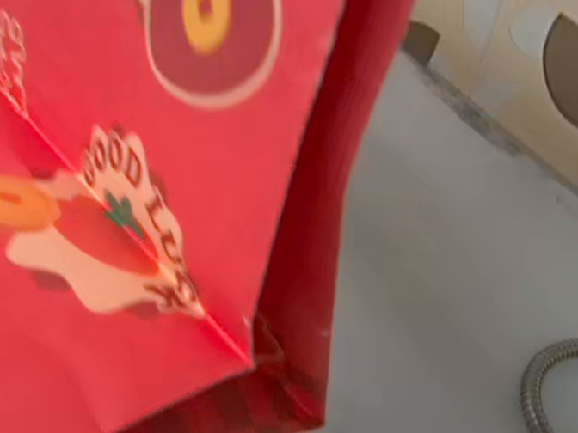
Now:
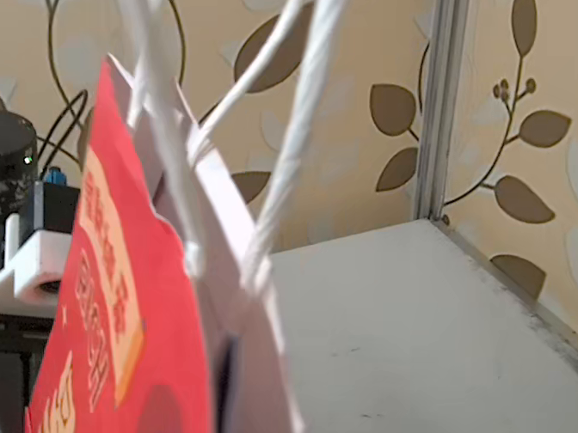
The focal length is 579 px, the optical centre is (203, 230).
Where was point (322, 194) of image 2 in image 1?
out of view
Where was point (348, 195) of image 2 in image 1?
out of view
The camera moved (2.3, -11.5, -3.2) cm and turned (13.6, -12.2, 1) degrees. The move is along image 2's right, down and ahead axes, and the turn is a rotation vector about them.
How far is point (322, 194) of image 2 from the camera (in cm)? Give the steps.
In image 1: out of view, so can't triangulate
Depth ≈ 91.8 cm
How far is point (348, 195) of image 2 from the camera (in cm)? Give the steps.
In image 1: out of view, so can't triangulate
Depth ≈ 92.8 cm
